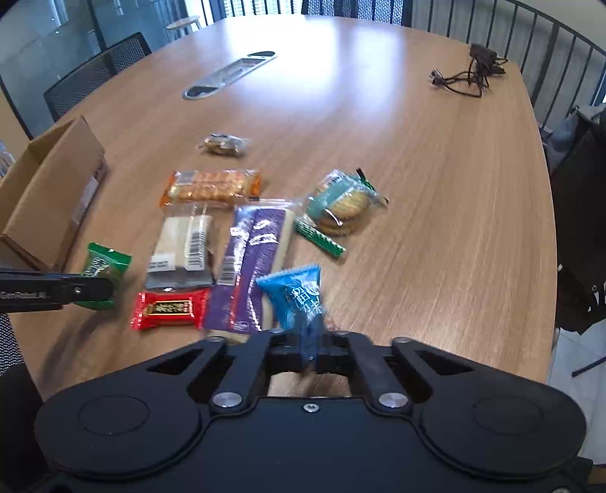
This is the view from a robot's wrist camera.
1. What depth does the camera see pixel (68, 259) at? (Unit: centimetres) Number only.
25.1
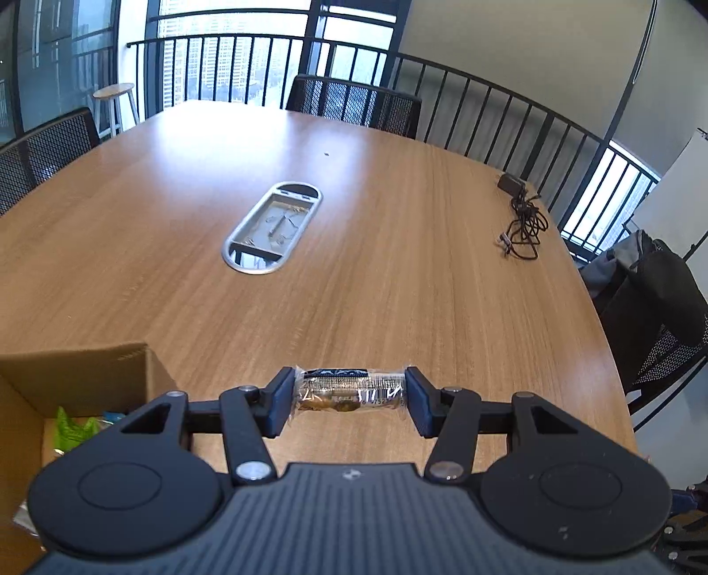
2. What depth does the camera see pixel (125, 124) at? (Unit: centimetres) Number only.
159.1
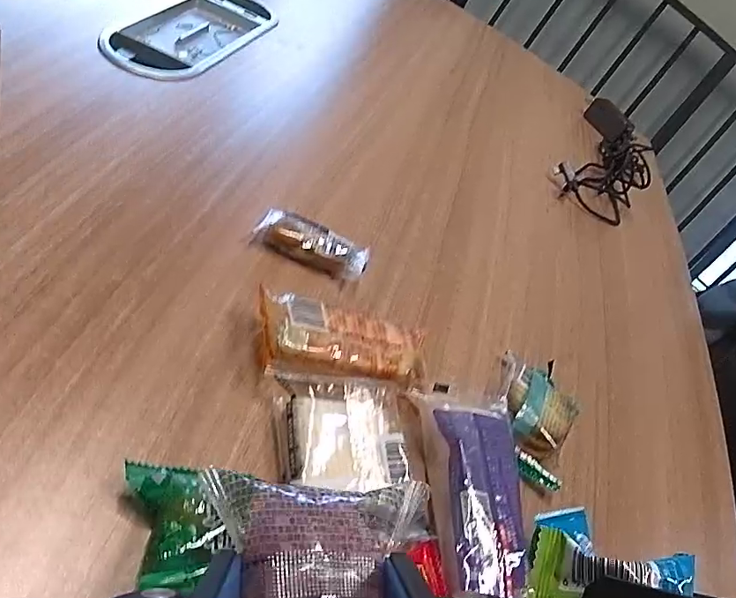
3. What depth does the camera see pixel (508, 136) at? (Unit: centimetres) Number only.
71.4
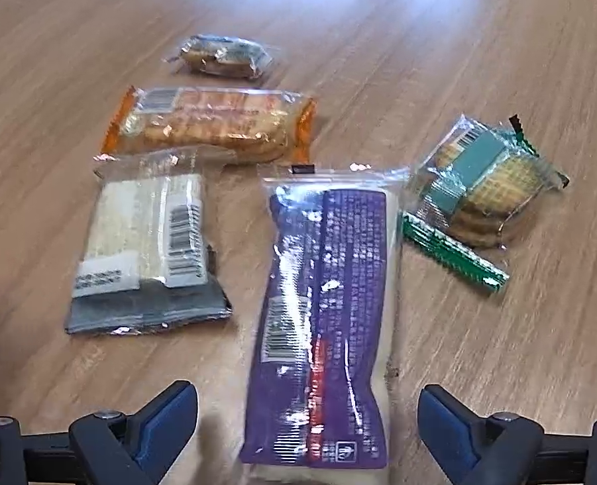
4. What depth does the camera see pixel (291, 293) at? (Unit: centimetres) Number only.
17.0
